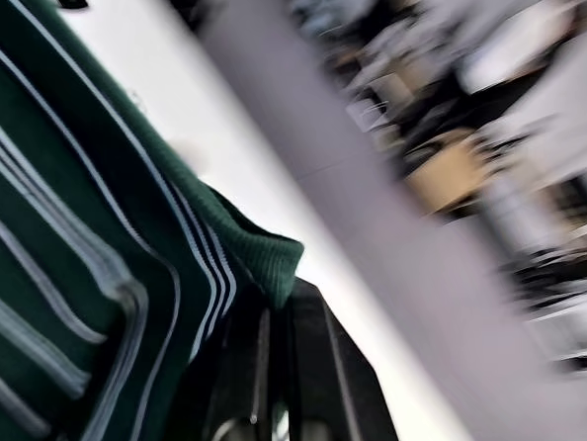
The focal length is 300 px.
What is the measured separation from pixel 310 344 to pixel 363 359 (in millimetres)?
12

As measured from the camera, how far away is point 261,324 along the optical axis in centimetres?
6.5

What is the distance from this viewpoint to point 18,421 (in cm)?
13.9

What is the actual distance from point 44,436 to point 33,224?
0.113 metres

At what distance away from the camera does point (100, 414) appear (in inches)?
5.20

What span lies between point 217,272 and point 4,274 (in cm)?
14.5

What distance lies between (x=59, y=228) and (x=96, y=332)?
0.062 metres

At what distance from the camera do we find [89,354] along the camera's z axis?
0.164 meters

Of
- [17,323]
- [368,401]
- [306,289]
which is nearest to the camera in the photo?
[368,401]

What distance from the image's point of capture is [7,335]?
0.155m

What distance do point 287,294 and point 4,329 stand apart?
0.183m

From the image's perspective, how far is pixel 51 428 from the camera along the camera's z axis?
0.469 ft

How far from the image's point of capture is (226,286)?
0.109 m

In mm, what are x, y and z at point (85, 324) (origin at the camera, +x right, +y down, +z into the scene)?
(-121, 61, 169)

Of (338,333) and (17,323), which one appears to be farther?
(17,323)

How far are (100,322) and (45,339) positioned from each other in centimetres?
2.9

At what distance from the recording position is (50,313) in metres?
0.166

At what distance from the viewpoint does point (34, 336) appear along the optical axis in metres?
0.159

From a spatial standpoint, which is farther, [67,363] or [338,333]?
[67,363]

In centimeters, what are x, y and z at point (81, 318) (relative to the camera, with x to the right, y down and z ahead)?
(-12.4, 5.7, 16.9)

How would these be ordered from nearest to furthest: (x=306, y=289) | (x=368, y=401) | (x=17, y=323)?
(x=368, y=401) < (x=306, y=289) < (x=17, y=323)

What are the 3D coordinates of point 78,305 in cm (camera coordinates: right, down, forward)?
(-12.6, 4.9, 17.1)

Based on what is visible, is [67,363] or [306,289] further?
[67,363]
